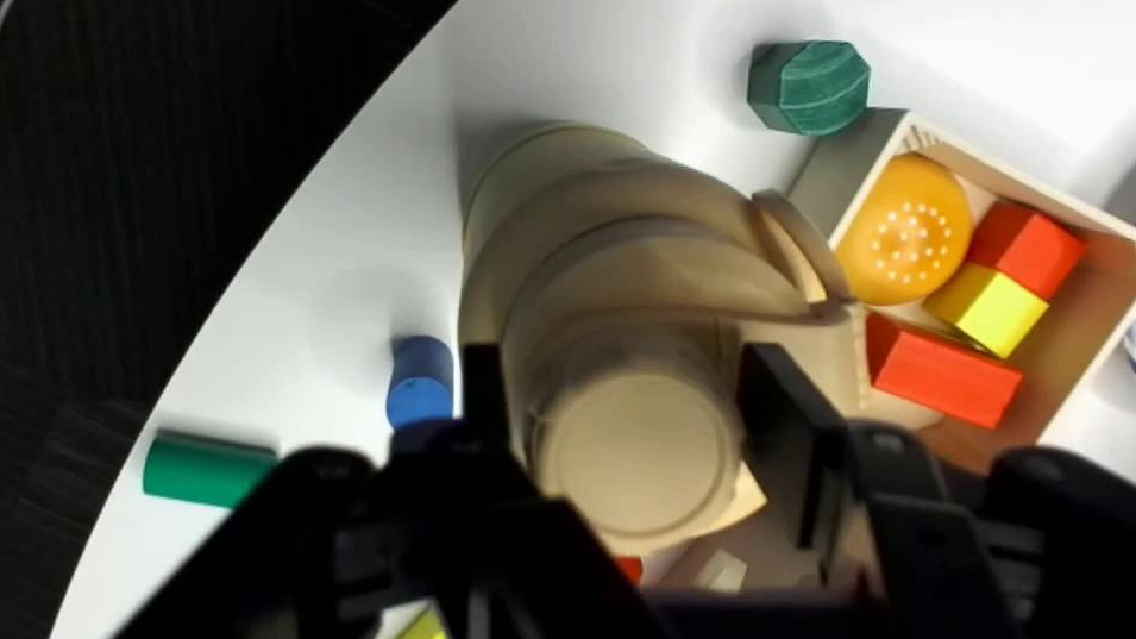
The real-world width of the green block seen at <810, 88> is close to 5 cm.
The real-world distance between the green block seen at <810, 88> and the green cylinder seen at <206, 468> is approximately 32 cm.
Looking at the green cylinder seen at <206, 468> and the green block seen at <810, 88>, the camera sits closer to the green block.
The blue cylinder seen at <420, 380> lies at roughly 37 cm from the camera.
